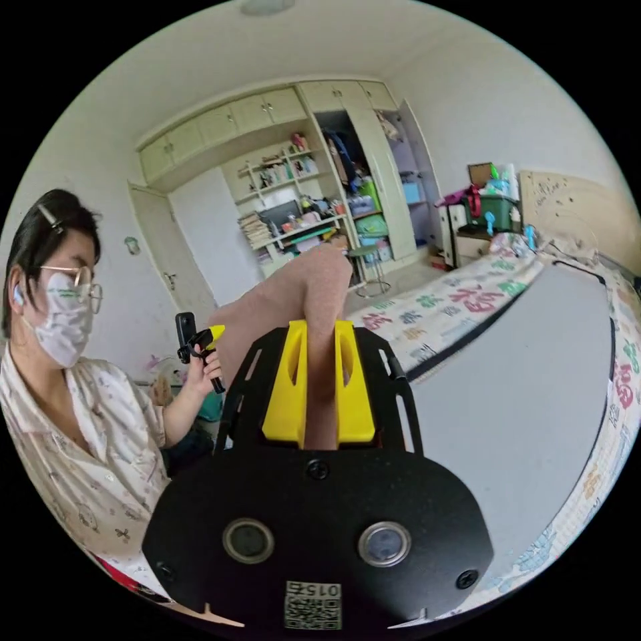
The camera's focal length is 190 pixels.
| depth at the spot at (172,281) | 8.6 feet |
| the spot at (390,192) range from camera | 10.2 feet |
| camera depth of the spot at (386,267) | 12.8 feet |
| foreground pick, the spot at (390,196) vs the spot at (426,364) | the spot at (426,364) |
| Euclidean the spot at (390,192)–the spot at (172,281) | 14.6 feet |
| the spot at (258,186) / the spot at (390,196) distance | 9.0 feet |
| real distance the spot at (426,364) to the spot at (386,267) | 11.9 feet |
